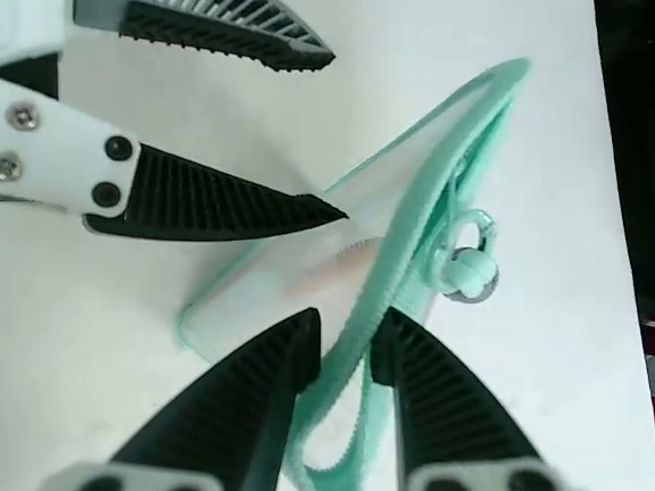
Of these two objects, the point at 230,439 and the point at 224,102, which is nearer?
the point at 230,439

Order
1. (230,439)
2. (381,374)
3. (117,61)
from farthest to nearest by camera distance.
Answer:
(117,61), (381,374), (230,439)

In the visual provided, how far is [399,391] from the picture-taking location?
0.335 ft

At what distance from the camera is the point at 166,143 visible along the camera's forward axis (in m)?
0.27

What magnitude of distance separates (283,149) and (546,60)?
164mm

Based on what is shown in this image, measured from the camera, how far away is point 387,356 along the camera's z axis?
122 mm

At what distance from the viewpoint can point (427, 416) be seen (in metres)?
0.09

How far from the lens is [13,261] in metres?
0.26

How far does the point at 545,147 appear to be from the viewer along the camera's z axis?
0.979 ft

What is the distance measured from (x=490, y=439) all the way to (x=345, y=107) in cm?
21.7

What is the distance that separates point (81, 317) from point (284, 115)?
0.483 feet

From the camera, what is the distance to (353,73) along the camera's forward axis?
0.27m

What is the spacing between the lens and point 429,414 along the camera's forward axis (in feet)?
0.31

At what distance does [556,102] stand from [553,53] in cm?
2.9

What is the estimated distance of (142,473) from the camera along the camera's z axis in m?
0.08

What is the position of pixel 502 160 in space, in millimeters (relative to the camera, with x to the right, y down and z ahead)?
(102, -49, 294)

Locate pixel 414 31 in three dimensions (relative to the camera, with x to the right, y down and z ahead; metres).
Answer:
(0.047, -0.116, 0.275)

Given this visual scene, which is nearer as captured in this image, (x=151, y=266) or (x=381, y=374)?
(x=381, y=374)

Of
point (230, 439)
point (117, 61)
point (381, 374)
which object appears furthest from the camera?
point (117, 61)

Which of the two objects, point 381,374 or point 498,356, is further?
point 498,356

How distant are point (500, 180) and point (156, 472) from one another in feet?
0.86

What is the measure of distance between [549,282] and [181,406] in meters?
0.27

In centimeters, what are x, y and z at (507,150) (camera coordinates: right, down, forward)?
(10.5, -5.5, 29.4)
